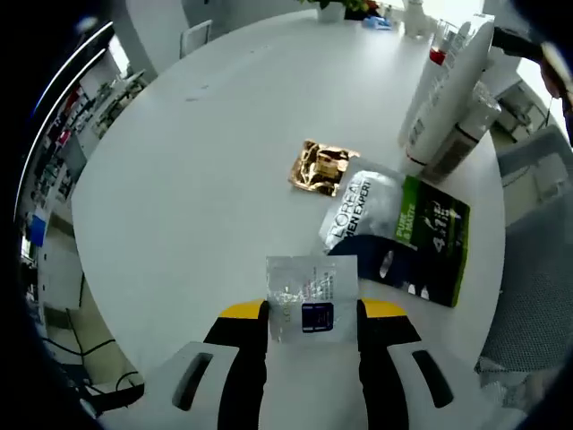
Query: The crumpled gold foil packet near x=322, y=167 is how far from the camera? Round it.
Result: 19 centimeters.
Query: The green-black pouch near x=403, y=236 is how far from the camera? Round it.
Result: 15 centimeters.
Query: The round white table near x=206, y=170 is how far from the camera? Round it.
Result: 20 centimeters.
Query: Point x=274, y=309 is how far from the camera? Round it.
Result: 12 centimeters.
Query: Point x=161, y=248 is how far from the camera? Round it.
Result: 17 centimeters.
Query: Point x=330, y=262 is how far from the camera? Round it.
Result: 13 centimeters.
